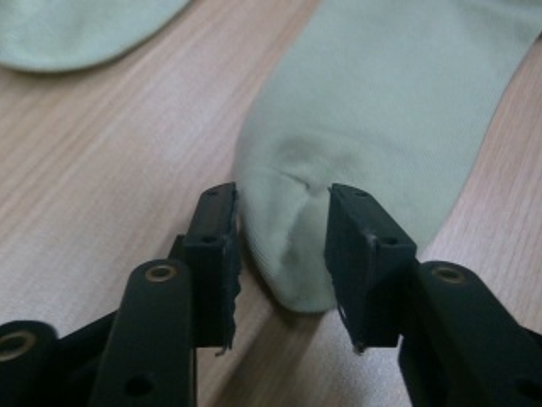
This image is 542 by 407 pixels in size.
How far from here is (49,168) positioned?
11.5cm

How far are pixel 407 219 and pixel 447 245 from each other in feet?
0.058

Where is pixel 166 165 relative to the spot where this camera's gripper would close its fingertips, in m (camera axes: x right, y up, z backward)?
(-0.037, 0.020, -0.005)

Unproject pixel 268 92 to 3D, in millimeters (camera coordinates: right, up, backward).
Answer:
(-1, 40, -132)

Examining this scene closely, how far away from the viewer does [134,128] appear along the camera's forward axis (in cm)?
12.3

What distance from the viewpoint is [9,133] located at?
0.388 ft

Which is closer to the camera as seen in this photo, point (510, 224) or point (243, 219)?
point (243, 219)

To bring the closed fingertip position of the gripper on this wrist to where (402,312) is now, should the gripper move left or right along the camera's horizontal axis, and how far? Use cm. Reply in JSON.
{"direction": "right", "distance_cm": 2.3}

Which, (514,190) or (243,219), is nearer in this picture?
(243,219)

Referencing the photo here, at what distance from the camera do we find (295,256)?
0.093 meters

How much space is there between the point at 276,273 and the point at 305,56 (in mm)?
87

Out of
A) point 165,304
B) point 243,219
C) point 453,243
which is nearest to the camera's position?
point 165,304

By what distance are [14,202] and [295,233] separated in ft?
0.289

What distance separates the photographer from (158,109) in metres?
0.127

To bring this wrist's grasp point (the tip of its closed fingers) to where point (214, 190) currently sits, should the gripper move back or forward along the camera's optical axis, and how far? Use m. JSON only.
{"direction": "back", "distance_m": 0.019}

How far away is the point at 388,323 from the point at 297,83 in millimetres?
90

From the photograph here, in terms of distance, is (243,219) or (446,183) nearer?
(243,219)

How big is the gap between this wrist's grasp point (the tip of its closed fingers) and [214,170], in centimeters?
2.9

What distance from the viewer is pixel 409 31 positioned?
149 millimetres

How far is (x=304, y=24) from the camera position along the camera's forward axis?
148 millimetres

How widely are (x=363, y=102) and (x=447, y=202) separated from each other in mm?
44

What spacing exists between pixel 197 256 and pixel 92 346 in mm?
24

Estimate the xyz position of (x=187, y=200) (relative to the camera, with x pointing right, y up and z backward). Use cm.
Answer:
(-2.7, 0.1, -11.5)

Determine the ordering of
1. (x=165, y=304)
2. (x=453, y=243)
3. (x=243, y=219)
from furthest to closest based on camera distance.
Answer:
(x=453, y=243) → (x=243, y=219) → (x=165, y=304)

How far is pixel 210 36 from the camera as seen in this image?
14.2 cm

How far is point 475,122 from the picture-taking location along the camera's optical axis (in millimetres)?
134

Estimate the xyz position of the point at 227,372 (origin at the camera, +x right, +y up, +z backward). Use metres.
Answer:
(-0.012, -0.045, -0.098)
